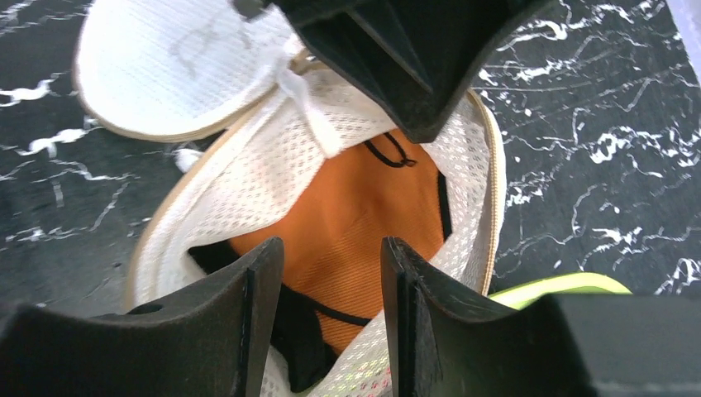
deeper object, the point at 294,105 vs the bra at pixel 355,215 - The bra at pixel 355,215.
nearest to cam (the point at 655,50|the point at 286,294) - The point at 286,294.
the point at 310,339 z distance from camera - 17.7 centimeters.
